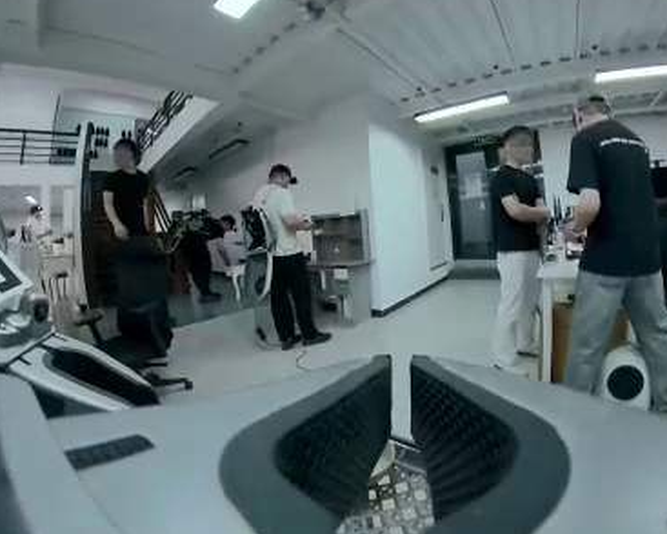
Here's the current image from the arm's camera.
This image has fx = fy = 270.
- the spot at (553, 191) distance to camera: 3.54 meters
- the spot at (506, 207) to the spot at (560, 97) straight line: 2.99 meters
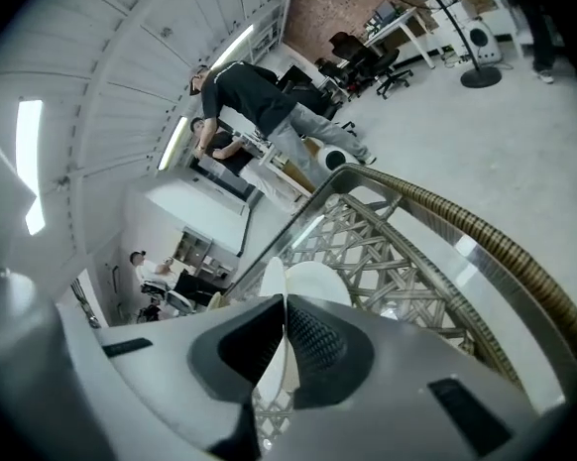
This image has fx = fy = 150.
- the thin white plate at (314, 284) distance to camera: 0.16 meters
- the thin white plate at (314, 284) to the spot at (315, 125) straight line: 1.23 meters
